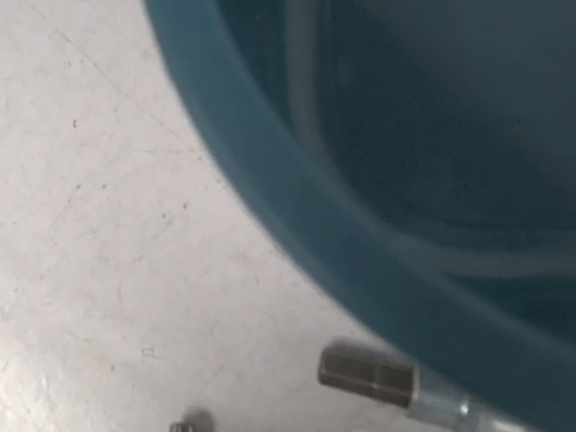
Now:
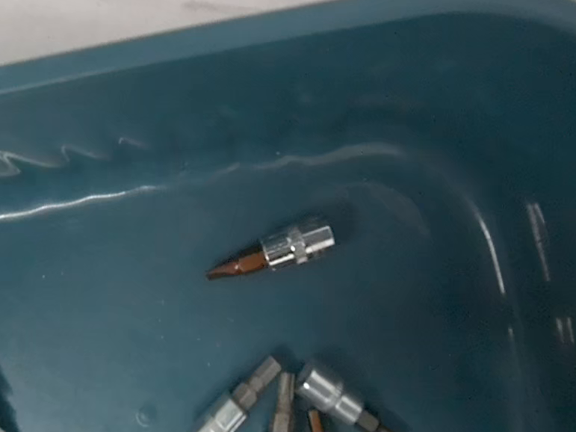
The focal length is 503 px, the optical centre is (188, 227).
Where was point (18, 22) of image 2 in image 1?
out of view
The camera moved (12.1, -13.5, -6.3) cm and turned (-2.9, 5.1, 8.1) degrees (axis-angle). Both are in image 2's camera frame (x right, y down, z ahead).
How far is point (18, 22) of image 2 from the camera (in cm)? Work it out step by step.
Match in image 1: out of view, so can't triangulate
Estimated depth ≈ 17.5 cm
